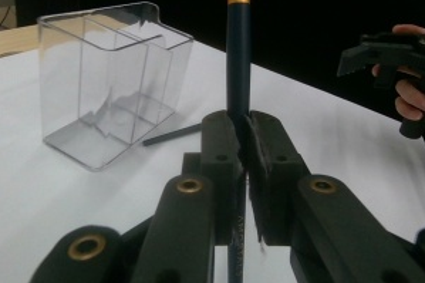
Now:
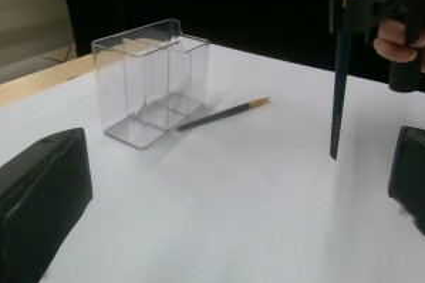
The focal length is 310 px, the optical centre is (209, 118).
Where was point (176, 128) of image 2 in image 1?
[142, 143]
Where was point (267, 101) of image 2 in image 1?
hidden
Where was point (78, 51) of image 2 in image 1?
[19, 16]
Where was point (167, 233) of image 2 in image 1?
out of view
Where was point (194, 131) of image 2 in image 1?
[163, 148]
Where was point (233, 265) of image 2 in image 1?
out of view
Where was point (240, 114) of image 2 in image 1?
hidden
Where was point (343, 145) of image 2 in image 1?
hidden
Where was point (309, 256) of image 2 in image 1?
out of view
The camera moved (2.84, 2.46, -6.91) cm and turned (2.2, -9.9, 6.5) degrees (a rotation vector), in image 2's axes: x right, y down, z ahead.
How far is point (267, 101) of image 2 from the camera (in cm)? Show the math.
Match in image 1: hidden, so can't triangulate
Estimated depth ≈ 42.7 cm
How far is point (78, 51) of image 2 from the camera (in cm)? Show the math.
Match in image 1: (19, 16)
Lens distortion: small
Corrected for the turn = (19, 16) rotated by (-2.2, 9.9, -6.5) degrees = (79, 54)
Parallax in y = 54 - 51 = 3 px, too small to triangulate
Estimated depth ≈ 139.2 cm
